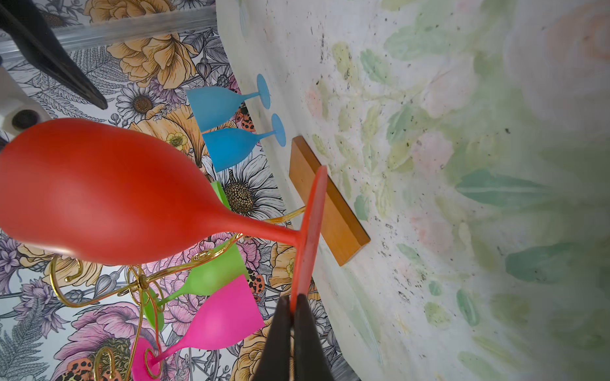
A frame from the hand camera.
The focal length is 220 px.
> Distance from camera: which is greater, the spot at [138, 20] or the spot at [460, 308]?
the spot at [138, 20]
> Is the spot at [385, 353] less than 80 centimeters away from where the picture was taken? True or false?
true
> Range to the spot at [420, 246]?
24.7 centimeters
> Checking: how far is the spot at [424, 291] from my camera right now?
27.0 centimeters
